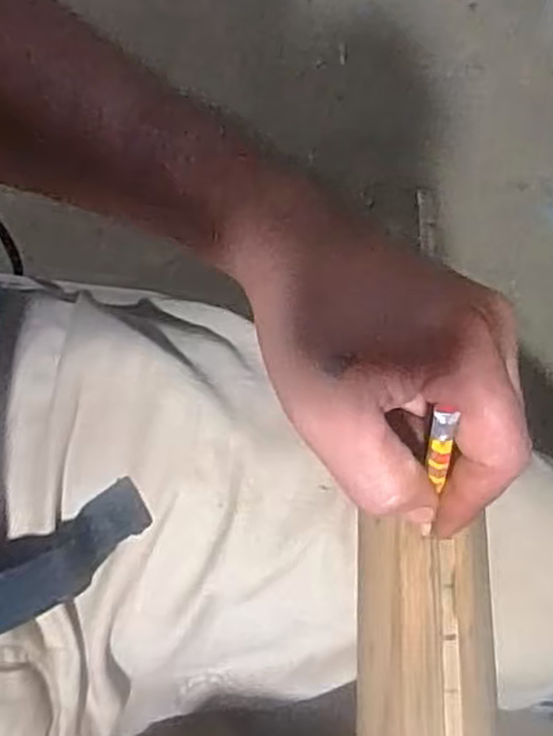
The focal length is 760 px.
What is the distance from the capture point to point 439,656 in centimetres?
27.7

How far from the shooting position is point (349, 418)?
0.247m

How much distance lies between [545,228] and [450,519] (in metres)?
0.704

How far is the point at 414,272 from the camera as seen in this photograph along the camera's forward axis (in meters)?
0.252

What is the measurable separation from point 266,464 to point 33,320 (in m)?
0.133

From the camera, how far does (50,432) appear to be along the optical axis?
363 millimetres

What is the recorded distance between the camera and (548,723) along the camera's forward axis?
2.438 feet

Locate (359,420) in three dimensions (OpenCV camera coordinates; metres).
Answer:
(0.028, 0.016, 0.246)

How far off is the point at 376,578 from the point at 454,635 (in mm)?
36

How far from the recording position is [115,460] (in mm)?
361

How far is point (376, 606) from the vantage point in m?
0.294

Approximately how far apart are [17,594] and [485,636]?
180 mm

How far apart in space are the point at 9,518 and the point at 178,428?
77 mm

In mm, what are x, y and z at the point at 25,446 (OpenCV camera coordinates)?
(-105, 33, 362)

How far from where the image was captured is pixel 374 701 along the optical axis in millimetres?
285

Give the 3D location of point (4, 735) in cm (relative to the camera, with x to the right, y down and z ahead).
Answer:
(-9.9, 13.8, 32.6)

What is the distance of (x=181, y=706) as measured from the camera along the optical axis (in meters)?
0.439

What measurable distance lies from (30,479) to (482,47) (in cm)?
82.7
